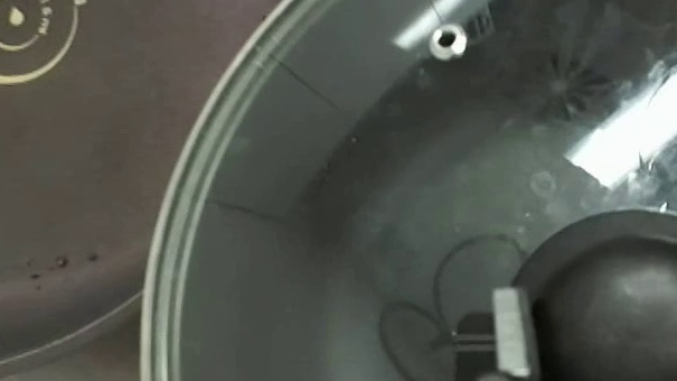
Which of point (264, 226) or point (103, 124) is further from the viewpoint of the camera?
point (103, 124)

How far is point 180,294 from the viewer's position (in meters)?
0.21

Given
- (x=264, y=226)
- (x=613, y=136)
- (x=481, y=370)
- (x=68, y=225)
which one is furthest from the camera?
(x=68, y=225)

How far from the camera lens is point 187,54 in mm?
362

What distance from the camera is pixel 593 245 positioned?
16.6 cm

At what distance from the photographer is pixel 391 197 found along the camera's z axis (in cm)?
21.3

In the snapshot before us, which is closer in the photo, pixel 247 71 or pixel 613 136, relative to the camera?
pixel 613 136

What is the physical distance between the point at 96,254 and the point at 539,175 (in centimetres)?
22.0

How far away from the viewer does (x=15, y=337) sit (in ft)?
1.10

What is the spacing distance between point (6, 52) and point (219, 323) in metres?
0.22

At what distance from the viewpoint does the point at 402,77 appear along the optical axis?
21.3 cm

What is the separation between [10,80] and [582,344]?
30.4cm

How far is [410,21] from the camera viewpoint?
0.21 metres

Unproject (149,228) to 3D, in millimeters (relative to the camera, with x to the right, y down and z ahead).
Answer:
(-75, 16, 353)

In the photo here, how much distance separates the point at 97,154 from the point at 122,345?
0.264ft

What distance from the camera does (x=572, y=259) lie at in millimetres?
165

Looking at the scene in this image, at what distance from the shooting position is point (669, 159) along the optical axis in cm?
19.2

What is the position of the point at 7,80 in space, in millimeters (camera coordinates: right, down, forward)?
(-137, -46, 385)

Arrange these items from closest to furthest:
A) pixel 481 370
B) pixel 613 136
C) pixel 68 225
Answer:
1. pixel 481 370
2. pixel 613 136
3. pixel 68 225

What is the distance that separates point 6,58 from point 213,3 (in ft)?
0.31

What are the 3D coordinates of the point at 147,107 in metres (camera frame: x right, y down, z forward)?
(-0.077, -0.034, 0.364)

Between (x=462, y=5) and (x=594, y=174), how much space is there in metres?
0.05
